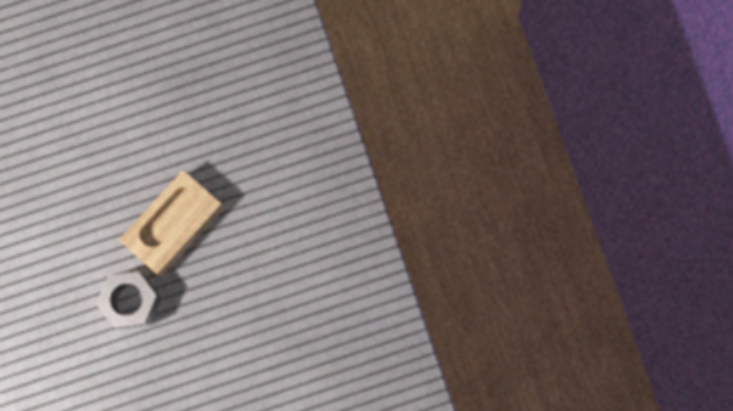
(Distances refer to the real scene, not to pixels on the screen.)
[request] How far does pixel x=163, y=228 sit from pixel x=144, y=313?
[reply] Roughly 6.8cm
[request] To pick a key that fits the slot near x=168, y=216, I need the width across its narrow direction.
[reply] Roughly 1.9cm
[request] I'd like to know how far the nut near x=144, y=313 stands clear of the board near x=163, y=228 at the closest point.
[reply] Roughly 0.8cm
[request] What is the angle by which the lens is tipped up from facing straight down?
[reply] Roughly 11°
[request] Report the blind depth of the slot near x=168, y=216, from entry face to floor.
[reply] Roughly 0.9cm
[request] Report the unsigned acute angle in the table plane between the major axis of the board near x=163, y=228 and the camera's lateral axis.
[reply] Roughly 48°
